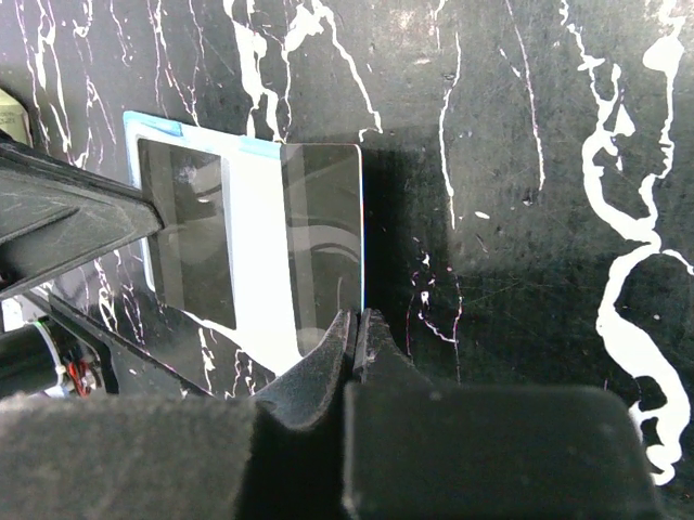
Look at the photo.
Given pixel [184, 87] and pixel [8, 360], the farther one from the lens is pixel [8, 360].
The straight-line distance between pixel [8, 360] and pixel [184, 87] is 13.1 inches.
The estimated depth of pixel [249, 183] from the camera is 7.7 inches.
Pixel [197, 147] sits 8.4 inches from the camera.
With pixel [323, 368] set to zero depth, pixel [256, 179] sits at 3.8 inches.
Pixel [207, 138] lies at roughly 8.1 inches from the camera.
